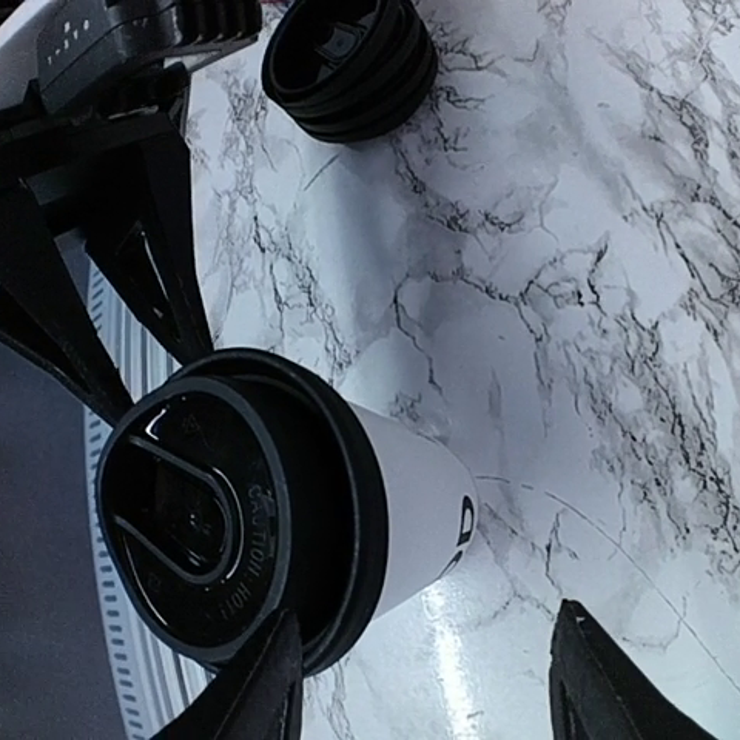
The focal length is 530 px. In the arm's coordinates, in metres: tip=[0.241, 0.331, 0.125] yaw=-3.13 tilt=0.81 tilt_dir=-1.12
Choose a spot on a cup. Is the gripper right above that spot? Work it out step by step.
Cup: pixel (256, 494)
Going straight down, the gripper lands at: (545, 566)
Offset right in the image: about -0.038 m
Offset up in the image: about 0.028 m
Image right, in the arm's axes = (cos(yaw), sin(yaw)) = (cos(-3.13), sin(-3.13)) = (-1.000, -0.012)
Image up, in the arm's axes = (-sin(yaw), cos(yaw)) = (0.012, -1.000)
Move = offset right * image right + offset up * image up = -0.038 * (-1.000, -0.012) + 0.028 * (0.012, -1.000) = (0.038, -0.028) m
Target = tip + move = (0.241, 0.331) + (0.038, -0.028) = (0.279, 0.303) m
Length of the move = sqrt(0.038^2 + (-0.028)^2) = 0.047 m
Lined up (within 0.02 m)? 0.047 >= 0.02, so no
